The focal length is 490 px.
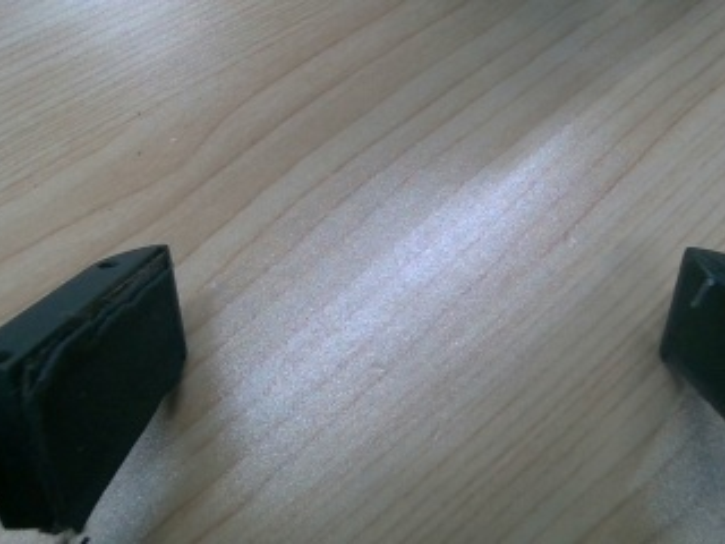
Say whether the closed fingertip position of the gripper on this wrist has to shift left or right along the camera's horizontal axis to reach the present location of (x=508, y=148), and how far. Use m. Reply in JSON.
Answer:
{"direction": "right", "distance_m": 0.018}

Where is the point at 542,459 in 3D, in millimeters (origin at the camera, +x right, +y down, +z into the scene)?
(33, 34, 88)

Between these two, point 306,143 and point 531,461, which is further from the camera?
point 306,143

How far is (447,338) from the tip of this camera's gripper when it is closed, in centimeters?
1.8

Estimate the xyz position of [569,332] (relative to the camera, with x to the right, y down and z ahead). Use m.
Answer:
(0.042, 0.012, 0.096)

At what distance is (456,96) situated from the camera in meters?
0.120

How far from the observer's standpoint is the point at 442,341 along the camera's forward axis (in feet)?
0.318

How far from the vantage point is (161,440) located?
3.62 inches

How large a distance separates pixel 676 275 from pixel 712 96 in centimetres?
5.3

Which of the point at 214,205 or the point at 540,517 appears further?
the point at 214,205

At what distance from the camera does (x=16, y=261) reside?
4.21 inches

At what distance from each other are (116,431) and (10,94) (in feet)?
0.327

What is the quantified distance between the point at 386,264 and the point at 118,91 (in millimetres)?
80

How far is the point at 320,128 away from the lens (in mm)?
118

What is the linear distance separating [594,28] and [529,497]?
118 millimetres

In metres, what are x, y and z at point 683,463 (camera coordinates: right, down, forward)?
(0.059, 0.035, 0.086)

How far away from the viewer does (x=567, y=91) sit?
0.392ft

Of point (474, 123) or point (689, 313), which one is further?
point (474, 123)

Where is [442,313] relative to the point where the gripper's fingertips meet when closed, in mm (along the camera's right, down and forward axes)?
(0, 6, -12)

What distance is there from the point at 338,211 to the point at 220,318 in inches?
1.31

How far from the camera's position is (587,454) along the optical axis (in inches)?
3.45

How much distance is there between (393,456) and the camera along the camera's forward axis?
8.9cm

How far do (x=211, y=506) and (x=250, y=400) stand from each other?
0.75 inches

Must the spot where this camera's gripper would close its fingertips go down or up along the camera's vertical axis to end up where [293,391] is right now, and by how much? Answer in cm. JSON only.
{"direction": "down", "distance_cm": 2.1}

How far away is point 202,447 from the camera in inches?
3.59
